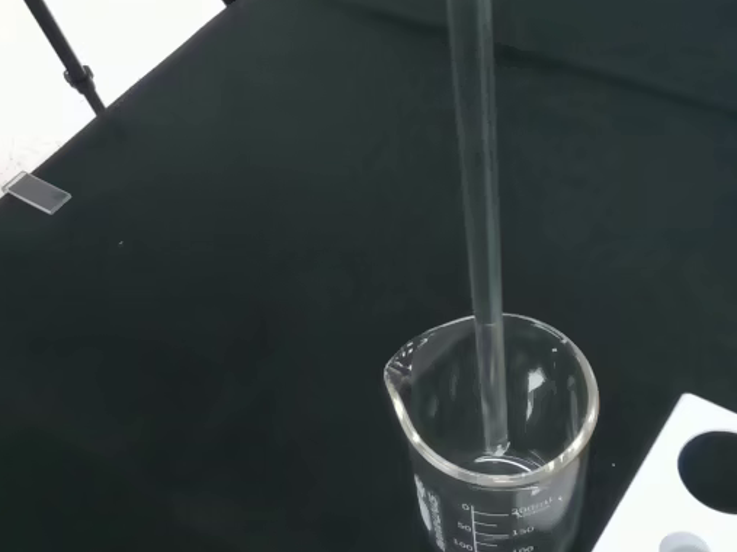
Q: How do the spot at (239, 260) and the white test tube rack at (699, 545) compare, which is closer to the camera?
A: The white test tube rack at (699, 545)
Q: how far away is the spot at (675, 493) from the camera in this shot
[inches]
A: Approx. 11.3 inches
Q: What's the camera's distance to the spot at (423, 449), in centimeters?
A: Approx. 29.9 centimeters
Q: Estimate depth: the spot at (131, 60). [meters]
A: Approx. 1.757 meters
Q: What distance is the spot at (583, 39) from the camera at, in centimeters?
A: Approx. 58.8 centimeters
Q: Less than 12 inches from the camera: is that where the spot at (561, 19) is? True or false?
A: False
